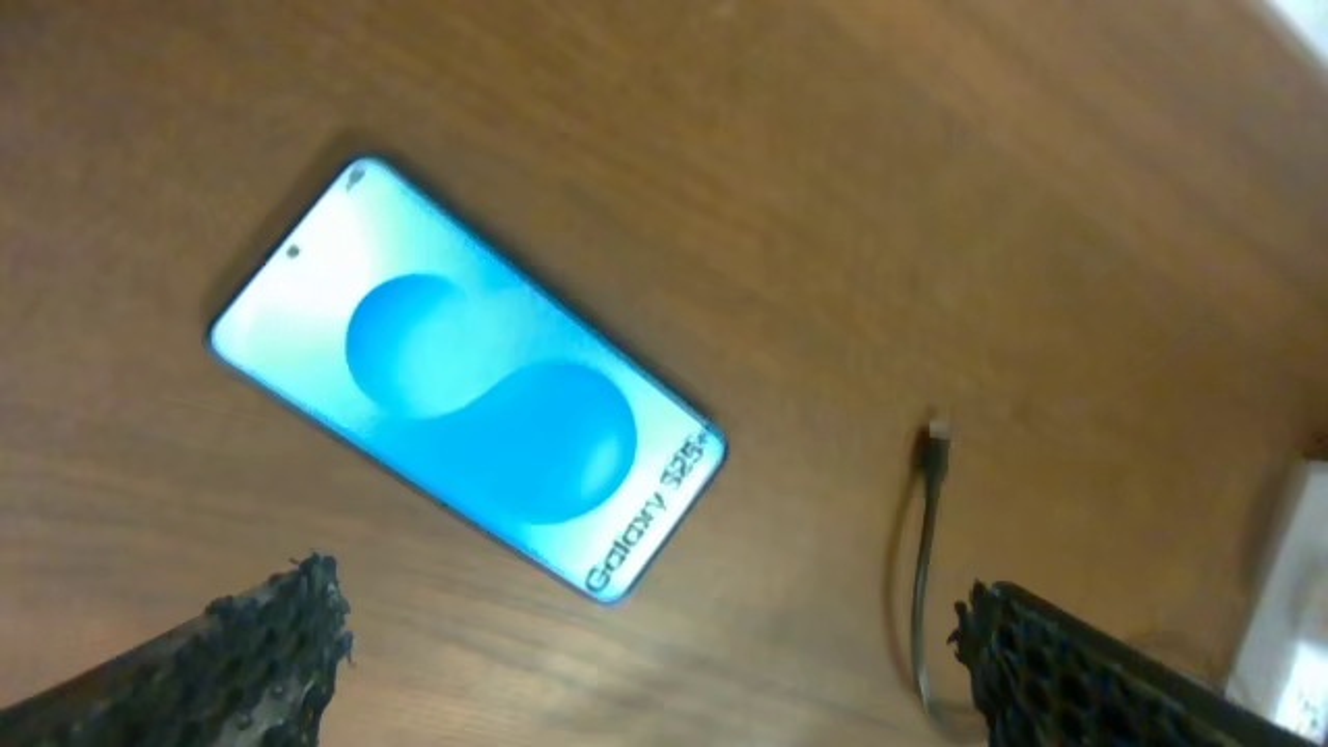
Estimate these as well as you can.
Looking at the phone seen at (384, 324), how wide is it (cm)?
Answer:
My estimate is 7.6 cm.
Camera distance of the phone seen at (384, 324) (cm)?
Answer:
21.0 cm or so.
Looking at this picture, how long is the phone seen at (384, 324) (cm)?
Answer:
It's 15.9 cm long.
